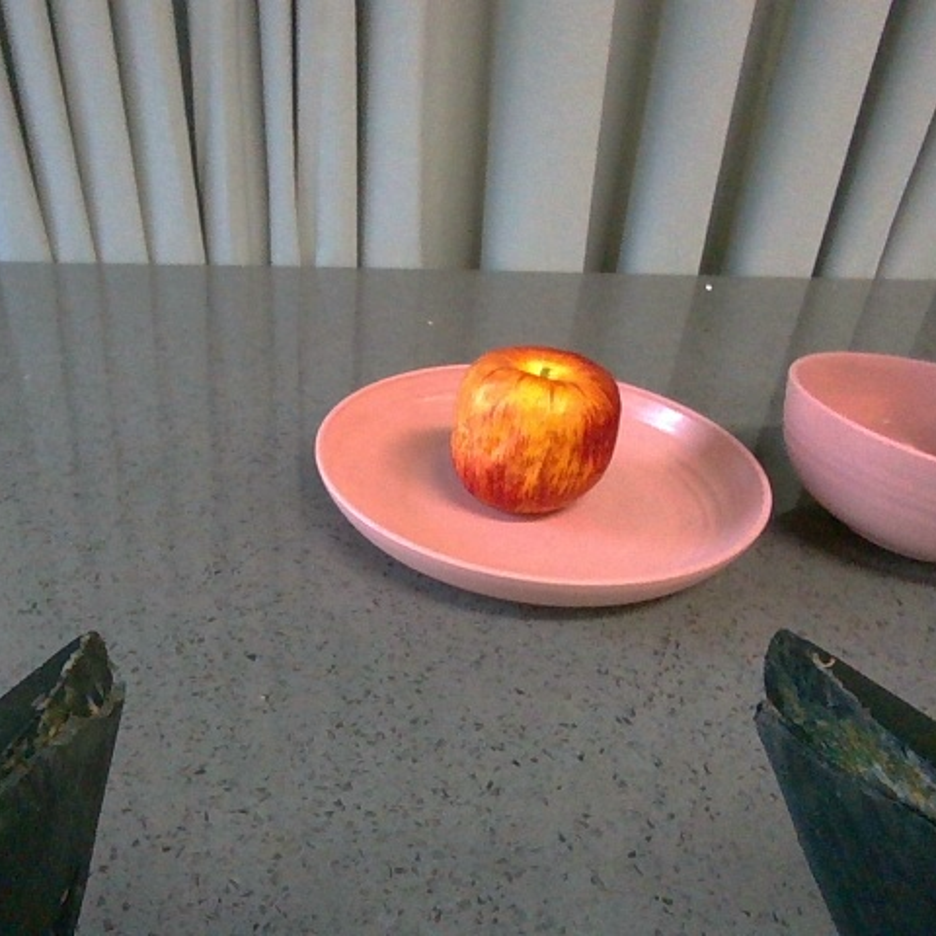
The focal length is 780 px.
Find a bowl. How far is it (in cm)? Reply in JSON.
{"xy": [882, 439], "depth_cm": 28.0}
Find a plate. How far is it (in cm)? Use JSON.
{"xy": [677, 506], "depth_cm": 34.6}
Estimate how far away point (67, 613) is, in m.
0.287
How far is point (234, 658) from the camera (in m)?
0.267
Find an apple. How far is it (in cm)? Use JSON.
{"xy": [535, 429], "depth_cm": 30.2}
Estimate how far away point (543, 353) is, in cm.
33.7
